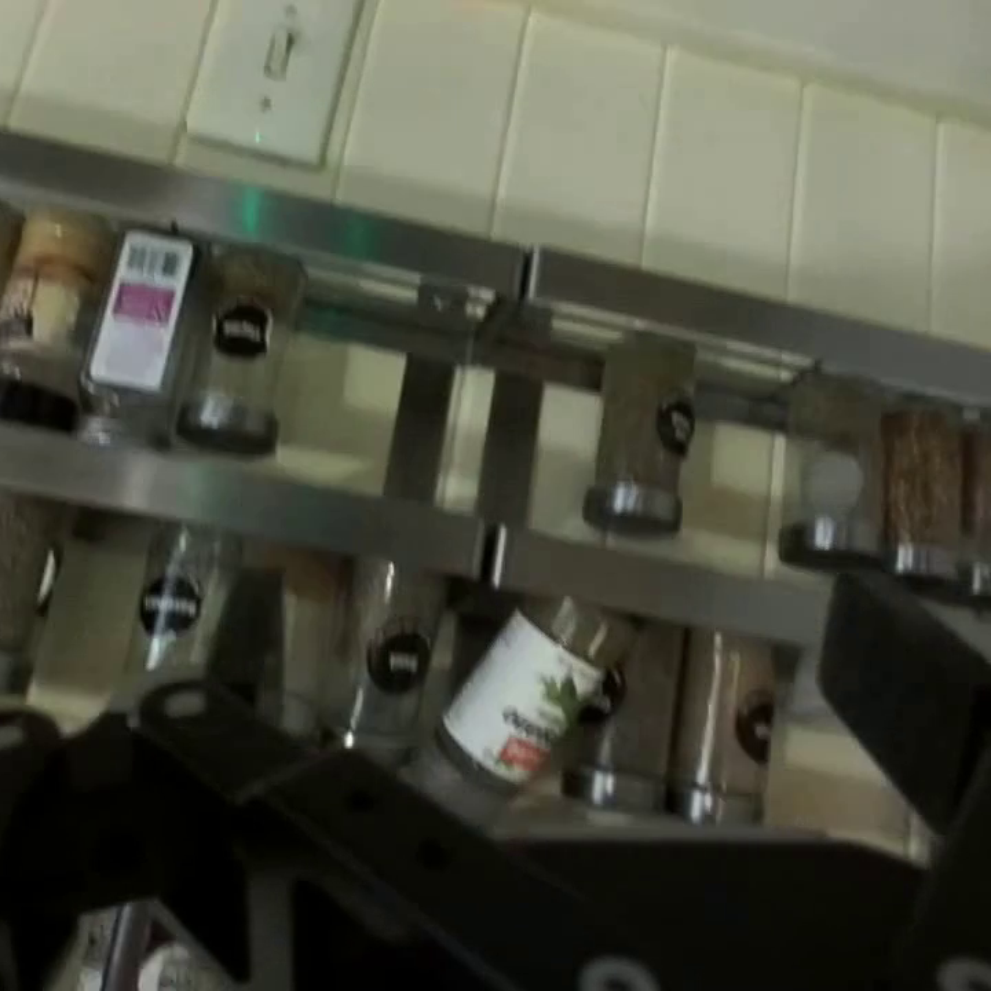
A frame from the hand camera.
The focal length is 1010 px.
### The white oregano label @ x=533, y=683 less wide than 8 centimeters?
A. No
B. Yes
B.

